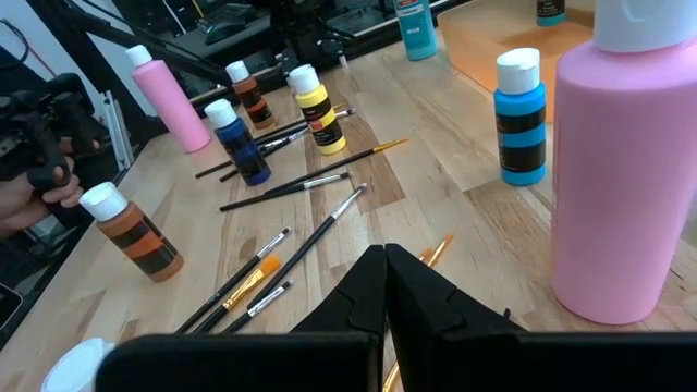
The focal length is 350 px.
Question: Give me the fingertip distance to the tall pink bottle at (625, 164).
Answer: Roughly 3.7 inches

